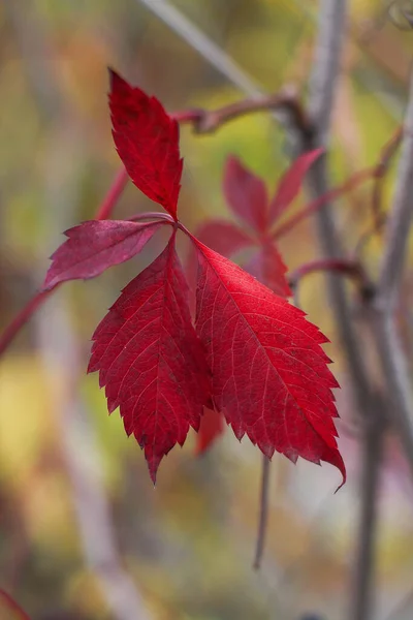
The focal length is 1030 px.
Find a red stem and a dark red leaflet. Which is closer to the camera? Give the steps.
Red stem: at (322, 202), depth: about 36.8 cm
Dark red leaflet: at (264, 364), depth: about 26.5 cm
Compare the depths: 26.5 < 36.8
Answer: dark red leaflet
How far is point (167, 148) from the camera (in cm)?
26.1
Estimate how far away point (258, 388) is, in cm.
26.5
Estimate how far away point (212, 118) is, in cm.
37.7
